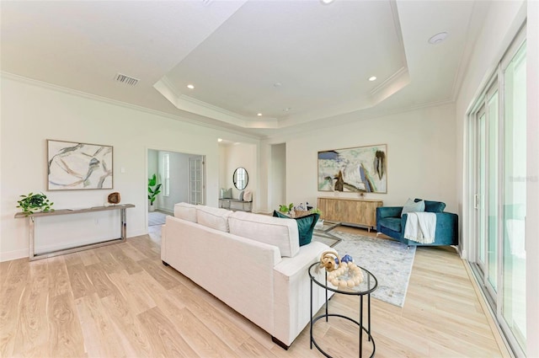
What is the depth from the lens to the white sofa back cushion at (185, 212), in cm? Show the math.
Edges: (173, 212), (196, 212)
True size across the line of sight ≈ 29.8 cm
Size in the image = 196 − 173 = 23 px
Focal length ≈ 200 px
Depth = focal length × true size ÷ size in the image = 200 × 29.8 ÷ 23 = 259.1 cm
